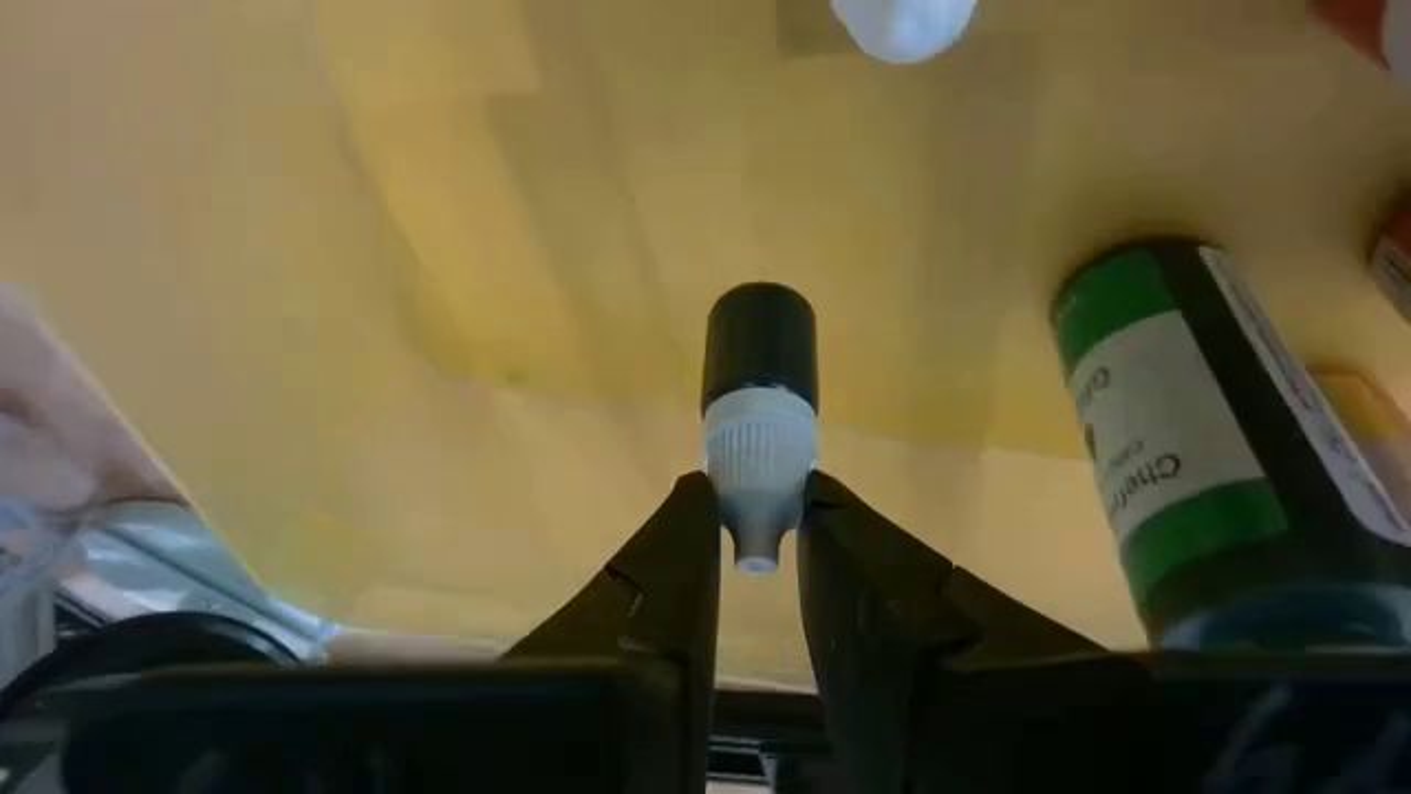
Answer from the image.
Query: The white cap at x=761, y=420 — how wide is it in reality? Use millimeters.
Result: 13
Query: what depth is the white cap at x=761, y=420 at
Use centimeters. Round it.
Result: 10
